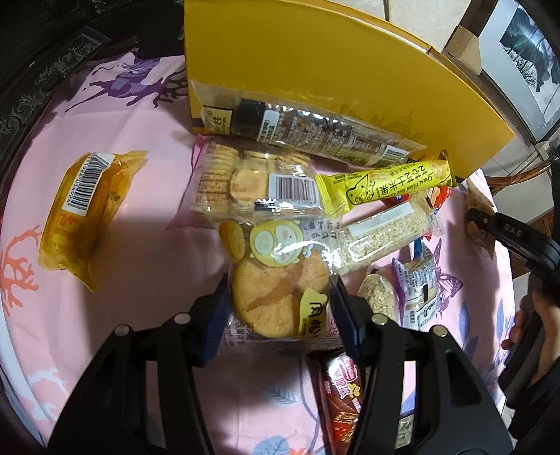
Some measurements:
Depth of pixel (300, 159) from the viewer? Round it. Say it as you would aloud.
fifteen centimetres
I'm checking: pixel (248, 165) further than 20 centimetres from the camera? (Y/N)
N
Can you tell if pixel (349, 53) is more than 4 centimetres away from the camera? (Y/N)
Y
